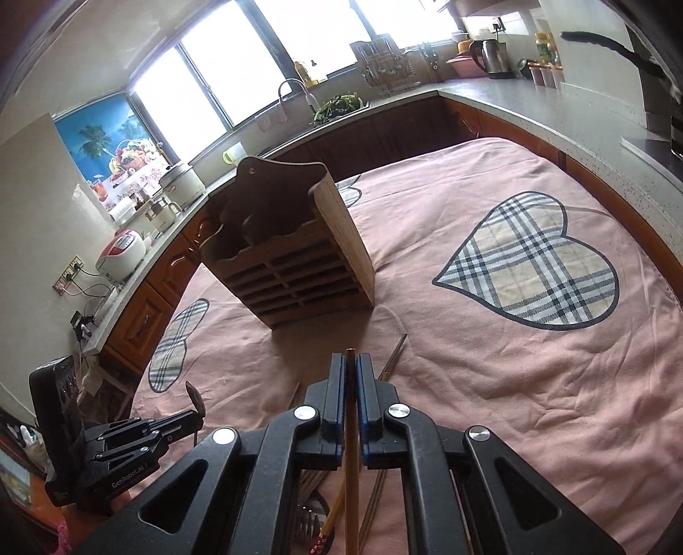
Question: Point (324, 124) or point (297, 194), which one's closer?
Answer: Point (297, 194)

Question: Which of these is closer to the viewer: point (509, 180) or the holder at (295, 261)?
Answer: The holder at (295, 261)

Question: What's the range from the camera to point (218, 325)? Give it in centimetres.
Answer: About 38.2 cm

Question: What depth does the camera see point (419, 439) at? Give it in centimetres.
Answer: About 6.3 cm

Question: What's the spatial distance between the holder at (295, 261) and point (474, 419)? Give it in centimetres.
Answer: About 20.0 cm

